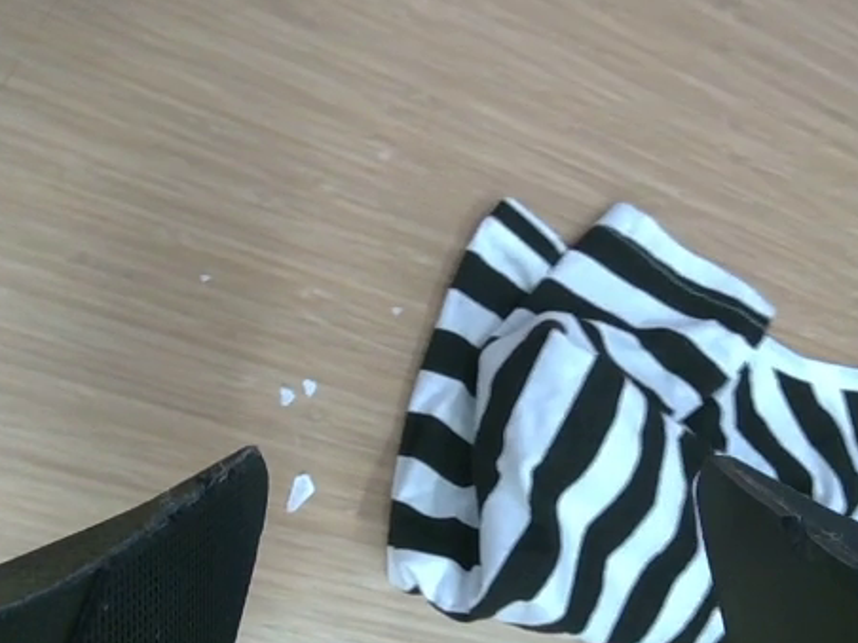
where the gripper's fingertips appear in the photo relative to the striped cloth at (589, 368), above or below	below
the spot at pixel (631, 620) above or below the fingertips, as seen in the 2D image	below
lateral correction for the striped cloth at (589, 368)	right
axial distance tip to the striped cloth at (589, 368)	10.5cm
